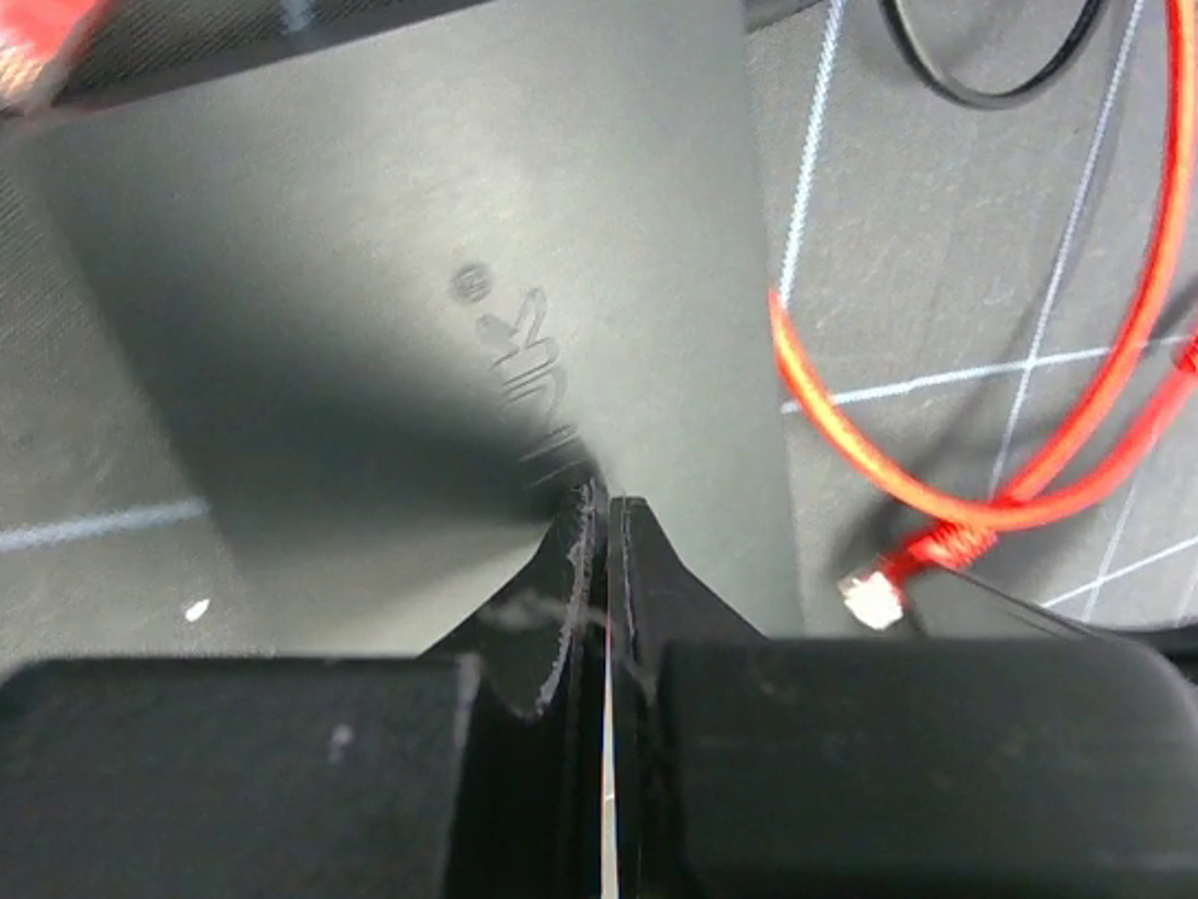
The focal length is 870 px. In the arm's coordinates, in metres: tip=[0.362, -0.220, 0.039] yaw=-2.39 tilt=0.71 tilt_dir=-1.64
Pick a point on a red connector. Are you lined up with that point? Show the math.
Red connector: pixel (23, 7)
Going straight down, the gripper lands at: (528, 445)
Error right in the picture: about -0.067 m
Error up in the picture: about 0.078 m
Picture right, in the arm's axes = (cos(yaw), sin(yaw)) = (cos(-2.39), sin(-2.39)) = (-0.731, -0.683)
Picture up, in the arm's axes = (-sin(yaw), cos(yaw)) = (0.683, -0.731)
Move = error right * picture right + error up * picture up = -0.067 * (-0.731, -0.683) + 0.078 * (0.683, -0.731) = (0.102, -0.011) m
New position = tip + move = (0.362, -0.220) + (0.102, -0.011) = (0.464, -0.231) m
Length of the move = sqrt(0.102^2 + (-0.011)^2) = 0.103 m
Lined up (within 0.02 m)? 0.103 >= 0.02, so no
